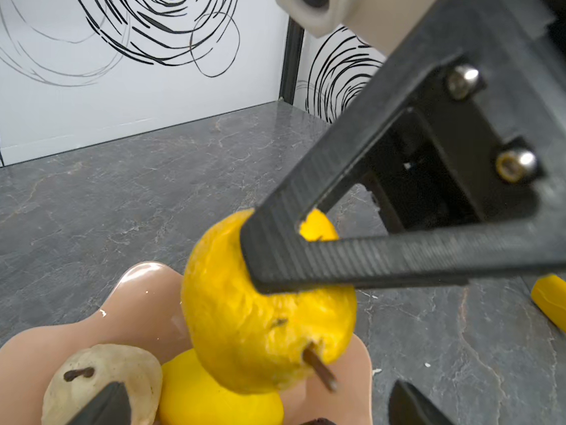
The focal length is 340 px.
* **range to the lemon @ <215, 412>:** 20.2 cm
* **line length the wrinkled yellow pear @ <262, 331> to the lemon @ <215, 412>:** 15.0 cm
* **estimated depth of the wrinkled yellow pear @ <262, 331>:** 8.3 cm
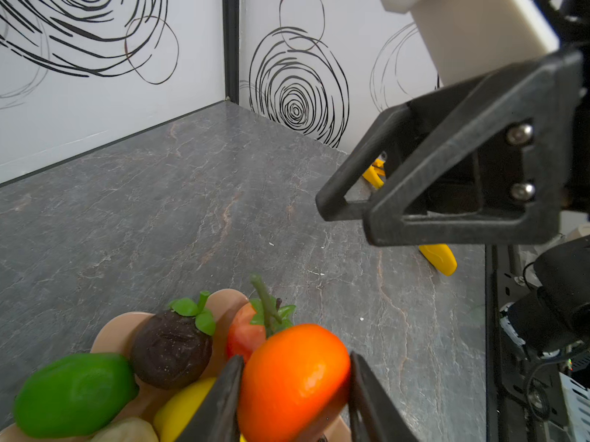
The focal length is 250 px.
* **range to the orange @ <292, 378>:** 7.5 cm
* **line length the orange @ <292, 378> to pixel <297, 73>:** 68.9 cm
* **estimated depth of pixel <62, 274>:** 30.4 cm
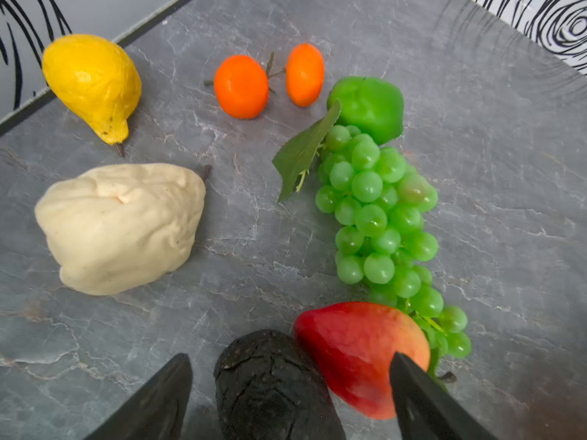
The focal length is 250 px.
* **range to pixel <100, 228>:** 11.0 cm
* **line length the strawberry @ <353, 350> to the dark fruit @ <269, 380>:** 4.5 cm
* **estimated depth of pixel <49, 65>:** 15.5 cm
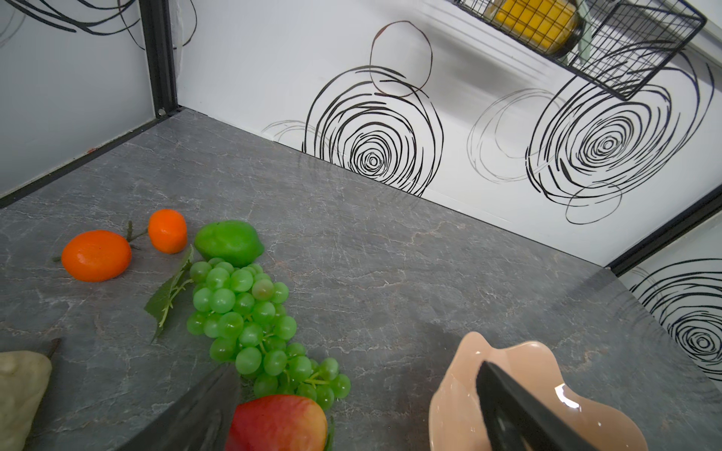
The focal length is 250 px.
* **range to pixel <179, 55>:** 48.5 cm
* **line length the red-yellow fruit @ <277, 423> to the grey counter @ <390, 273>:** 24.1 cm
* **estimated depth of pixel <605, 414>:** 25.9 cm
